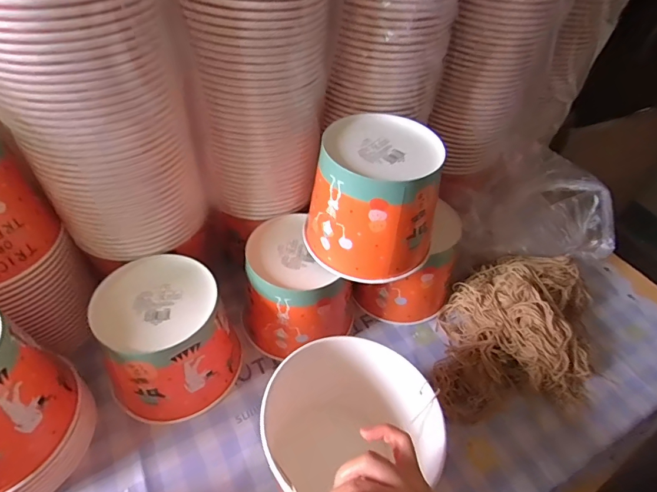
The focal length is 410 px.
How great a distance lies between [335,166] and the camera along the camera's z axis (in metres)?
0.412

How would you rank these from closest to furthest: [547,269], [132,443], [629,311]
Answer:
[132,443] → [547,269] → [629,311]

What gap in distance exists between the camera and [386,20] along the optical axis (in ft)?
1.376

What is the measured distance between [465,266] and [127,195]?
0.513 m

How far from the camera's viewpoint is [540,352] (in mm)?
520

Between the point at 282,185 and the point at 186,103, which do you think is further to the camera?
the point at 282,185

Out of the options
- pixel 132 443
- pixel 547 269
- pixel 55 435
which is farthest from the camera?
pixel 547 269

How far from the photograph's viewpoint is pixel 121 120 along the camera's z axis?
0.367 m

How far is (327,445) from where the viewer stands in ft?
1.614

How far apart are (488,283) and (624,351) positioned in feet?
0.788

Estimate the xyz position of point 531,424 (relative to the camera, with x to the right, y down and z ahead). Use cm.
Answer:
(25.7, 22.5, 51.8)

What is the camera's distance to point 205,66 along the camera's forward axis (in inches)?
15.50

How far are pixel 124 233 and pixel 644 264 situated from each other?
245.0 centimetres

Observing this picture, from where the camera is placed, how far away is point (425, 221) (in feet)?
1.478

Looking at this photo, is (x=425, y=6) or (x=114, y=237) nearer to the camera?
(x=425, y=6)

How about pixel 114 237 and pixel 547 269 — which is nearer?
pixel 114 237

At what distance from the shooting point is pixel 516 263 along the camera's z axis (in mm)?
610

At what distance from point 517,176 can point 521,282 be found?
20.0 centimetres

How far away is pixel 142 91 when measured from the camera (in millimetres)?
365

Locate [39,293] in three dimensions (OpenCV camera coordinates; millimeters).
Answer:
(-337, 56, 477)

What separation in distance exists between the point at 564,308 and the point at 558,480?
23.1 centimetres

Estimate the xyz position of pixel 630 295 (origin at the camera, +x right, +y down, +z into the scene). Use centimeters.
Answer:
(51.9, 8.4, 70.2)

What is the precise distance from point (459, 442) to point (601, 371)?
0.255m
